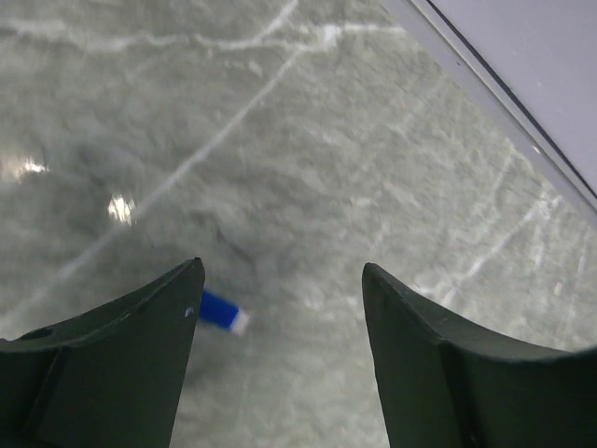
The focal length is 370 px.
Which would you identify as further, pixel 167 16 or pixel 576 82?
pixel 576 82

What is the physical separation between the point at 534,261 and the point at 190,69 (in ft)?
1.19

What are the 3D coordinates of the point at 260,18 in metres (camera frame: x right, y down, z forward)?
(-0.019, -0.111, 0.193)

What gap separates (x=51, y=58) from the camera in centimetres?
14.8

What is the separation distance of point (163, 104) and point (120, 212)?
0.06 meters

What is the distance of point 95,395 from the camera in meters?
0.07

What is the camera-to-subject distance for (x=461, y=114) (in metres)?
0.28

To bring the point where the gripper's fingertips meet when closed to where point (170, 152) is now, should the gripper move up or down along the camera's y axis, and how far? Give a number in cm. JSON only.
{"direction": "up", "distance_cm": 5.3}

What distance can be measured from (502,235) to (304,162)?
220 mm

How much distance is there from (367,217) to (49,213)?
17.7 cm

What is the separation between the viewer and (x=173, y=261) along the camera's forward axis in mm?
181

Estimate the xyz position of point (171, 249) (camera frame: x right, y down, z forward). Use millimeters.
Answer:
(-62, 11, 180)

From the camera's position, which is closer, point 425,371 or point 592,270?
point 425,371

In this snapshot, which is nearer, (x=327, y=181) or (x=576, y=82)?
(x=327, y=181)

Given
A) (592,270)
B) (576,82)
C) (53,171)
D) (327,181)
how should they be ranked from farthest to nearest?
(592,270) > (576,82) > (327,181) > (53,171)

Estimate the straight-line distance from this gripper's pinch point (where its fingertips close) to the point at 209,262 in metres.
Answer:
0.06

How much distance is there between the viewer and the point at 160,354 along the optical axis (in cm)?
10.4

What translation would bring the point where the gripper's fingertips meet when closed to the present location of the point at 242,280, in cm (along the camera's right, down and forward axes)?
(-2.4, 1.2, 5.2)

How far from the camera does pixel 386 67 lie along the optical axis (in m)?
0.24

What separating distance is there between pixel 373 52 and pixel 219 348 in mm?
204

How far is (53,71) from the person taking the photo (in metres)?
0.15

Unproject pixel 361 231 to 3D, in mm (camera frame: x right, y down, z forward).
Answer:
(43, 3, 243)

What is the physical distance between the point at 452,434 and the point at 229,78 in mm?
178

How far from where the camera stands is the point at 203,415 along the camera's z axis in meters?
0.20

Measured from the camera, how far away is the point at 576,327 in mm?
431

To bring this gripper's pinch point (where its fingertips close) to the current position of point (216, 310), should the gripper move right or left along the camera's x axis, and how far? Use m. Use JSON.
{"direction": "left", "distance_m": 0.035}

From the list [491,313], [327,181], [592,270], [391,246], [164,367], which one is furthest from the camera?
[592,270]
